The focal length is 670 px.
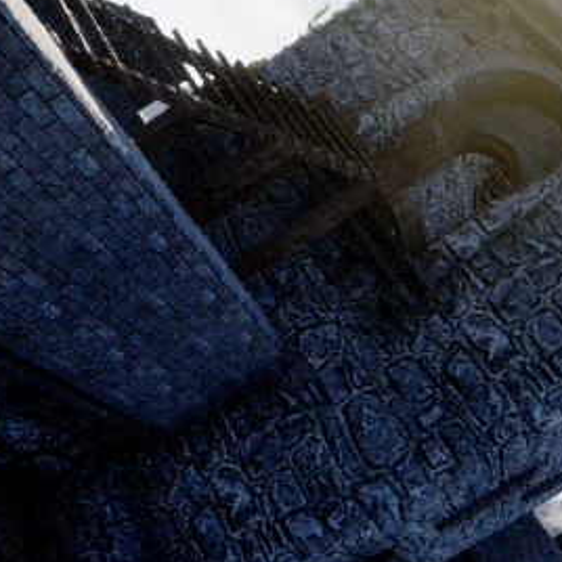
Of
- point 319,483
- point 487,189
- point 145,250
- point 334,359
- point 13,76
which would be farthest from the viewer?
point 487,189

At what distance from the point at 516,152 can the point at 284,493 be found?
7928mm

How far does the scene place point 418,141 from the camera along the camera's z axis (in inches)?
543

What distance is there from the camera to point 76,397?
9.62 metres

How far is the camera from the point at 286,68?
49.3 ft

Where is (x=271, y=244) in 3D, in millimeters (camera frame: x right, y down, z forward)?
(-152, -549, 10755)

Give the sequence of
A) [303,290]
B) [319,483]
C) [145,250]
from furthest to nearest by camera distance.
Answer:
[303,290], [319,483], [145,250]

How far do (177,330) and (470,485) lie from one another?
5761 mm

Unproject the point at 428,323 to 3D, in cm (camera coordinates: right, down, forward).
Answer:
(251, 76, 1141)

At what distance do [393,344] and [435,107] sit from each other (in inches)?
205

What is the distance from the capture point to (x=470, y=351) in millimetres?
10977

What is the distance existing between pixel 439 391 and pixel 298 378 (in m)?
2.41

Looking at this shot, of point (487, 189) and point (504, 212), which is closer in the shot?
point (504, 212)

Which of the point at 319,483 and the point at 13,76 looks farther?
the point at 319,483

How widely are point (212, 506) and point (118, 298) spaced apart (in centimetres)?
463

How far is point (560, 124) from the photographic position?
13325 millimetres

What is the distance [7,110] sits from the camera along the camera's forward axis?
226 inches

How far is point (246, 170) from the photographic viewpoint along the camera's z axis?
359 inches

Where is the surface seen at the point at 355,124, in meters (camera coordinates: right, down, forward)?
(1.26, -2.60, 11.64)

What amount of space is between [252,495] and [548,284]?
6.01m

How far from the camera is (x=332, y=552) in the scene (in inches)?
411

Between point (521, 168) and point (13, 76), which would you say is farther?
point (521, 168)

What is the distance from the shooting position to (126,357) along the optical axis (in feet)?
30.3
